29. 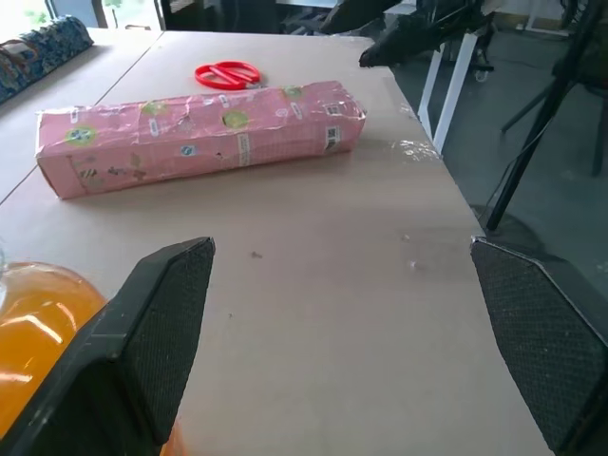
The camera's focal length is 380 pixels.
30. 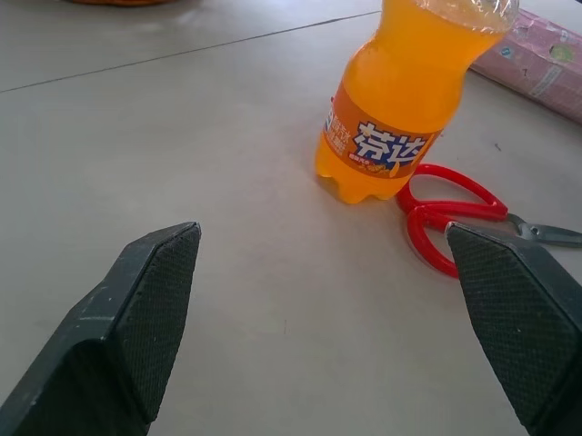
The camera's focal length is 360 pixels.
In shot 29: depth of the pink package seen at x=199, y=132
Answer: 28.8 centimeters
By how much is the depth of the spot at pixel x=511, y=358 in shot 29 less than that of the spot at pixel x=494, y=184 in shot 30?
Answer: 16.8 centimeters
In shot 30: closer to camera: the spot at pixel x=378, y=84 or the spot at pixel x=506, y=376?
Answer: the spot at pixel x=506, y=376
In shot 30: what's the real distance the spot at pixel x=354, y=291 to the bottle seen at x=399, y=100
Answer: 9.0 centimeters
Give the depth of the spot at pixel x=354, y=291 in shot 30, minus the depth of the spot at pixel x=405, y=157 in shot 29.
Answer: -17.9 centimeters
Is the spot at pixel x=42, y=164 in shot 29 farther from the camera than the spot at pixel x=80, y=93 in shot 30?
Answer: yes
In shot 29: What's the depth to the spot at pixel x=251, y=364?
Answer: 18.9 centimeters
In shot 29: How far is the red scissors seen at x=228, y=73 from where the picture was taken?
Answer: 47.3 centimeters
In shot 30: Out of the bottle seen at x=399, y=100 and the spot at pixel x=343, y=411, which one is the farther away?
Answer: the bottle seen at x=399, y=100
